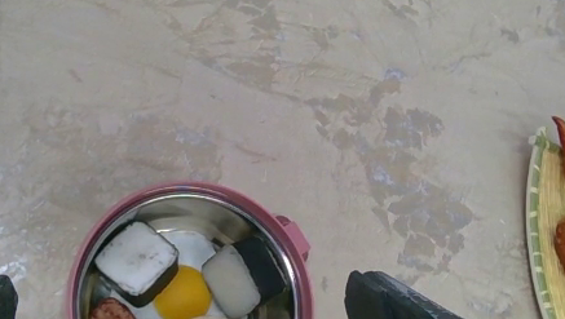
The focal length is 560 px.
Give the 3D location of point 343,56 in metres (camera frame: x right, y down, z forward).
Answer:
(0.051, -0.090, 0.500)

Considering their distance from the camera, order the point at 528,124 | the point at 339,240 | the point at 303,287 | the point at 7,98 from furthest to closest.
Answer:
the point at 528,124, the point at 339,240, the point at 7,98, the point at 303,287

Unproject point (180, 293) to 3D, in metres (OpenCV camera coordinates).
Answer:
(-0.066, 0.086, 0.348)

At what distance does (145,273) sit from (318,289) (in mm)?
141

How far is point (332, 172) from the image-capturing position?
452 millimetres

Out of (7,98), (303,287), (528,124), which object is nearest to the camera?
(303,287)

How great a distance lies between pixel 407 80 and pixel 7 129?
0.34 meters

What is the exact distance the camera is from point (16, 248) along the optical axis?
1.105 feet

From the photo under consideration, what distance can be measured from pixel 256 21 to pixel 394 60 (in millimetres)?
134

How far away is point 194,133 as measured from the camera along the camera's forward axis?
41.6 centimetres

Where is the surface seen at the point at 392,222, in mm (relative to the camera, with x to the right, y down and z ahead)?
(87, 52, 457)

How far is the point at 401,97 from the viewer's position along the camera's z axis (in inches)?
20.02

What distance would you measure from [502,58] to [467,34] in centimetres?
4.3

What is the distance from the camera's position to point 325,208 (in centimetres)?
43.7

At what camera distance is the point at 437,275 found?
1.496ft

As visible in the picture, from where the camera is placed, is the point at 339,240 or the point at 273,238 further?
the point at 339,240

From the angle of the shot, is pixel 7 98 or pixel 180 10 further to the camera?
pixel 180 10

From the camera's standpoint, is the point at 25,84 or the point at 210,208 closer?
the point at 210,208

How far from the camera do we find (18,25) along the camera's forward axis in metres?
0.39

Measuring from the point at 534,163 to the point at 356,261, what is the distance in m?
0.20

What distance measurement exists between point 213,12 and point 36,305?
0.27 m

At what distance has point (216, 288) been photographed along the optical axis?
34.9cm

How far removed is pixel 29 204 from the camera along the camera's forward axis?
35.0 cm
